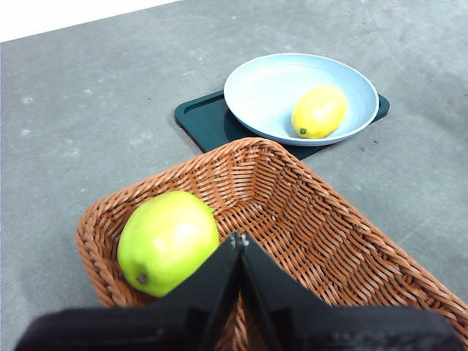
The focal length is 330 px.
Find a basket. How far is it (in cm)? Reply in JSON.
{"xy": [293, 212], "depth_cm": 31.1}
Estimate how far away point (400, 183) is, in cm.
37.6
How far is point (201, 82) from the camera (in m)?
0.51
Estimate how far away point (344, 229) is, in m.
0.27
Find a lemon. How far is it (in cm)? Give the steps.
Position in the image: (318, 112)
Opposite edges: (297, 134), (340, 91)
Size in the image = √((340 - 297)² + (134 - 91)²) = 61 px
True size ≈ 7.4 cm
Distance from the camera = focal length · true size / size in the image = 330 · 7.4 / 61 = 40.0 cm
